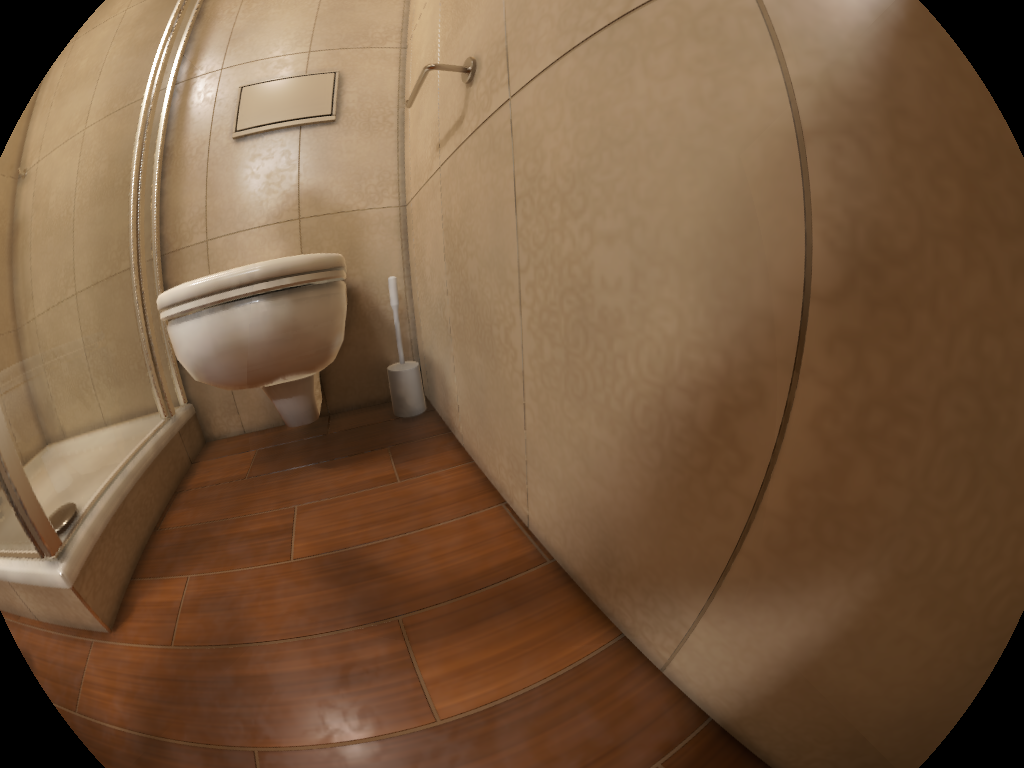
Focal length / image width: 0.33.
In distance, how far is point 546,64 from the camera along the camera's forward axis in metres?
0.226

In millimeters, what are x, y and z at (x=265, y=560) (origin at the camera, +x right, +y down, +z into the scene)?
(-405, 290, 396)

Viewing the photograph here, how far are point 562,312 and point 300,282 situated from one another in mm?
374

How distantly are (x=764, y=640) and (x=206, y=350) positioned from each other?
71.6 centimetres

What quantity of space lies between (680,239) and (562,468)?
27.1 centimetres

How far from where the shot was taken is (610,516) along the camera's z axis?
0.303 m

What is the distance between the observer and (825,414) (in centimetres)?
11.7

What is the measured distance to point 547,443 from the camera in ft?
1.285

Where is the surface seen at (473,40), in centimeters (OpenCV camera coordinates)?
(-5.9, -53.1, 32.5)

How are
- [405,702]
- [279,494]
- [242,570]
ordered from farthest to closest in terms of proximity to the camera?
[279,494]
[242,570]
[405,702]

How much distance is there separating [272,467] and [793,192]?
956 mm

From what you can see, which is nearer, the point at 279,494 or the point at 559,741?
the point at 559,741

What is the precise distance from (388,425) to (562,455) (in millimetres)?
642

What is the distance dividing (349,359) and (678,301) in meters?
0.948

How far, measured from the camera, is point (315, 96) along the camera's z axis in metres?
0.606

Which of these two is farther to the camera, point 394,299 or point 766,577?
point 394,299

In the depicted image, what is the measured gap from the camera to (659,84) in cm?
14.5

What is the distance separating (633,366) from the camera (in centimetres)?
24.4

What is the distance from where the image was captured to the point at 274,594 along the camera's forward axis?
339mm

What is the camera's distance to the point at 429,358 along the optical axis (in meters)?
0.897

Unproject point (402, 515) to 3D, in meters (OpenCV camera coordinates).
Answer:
(-0.190, 0.228, 0.535)

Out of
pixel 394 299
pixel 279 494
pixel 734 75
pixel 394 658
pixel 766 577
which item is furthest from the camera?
pixel 394 299

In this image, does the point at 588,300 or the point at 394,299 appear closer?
the point at 588,300
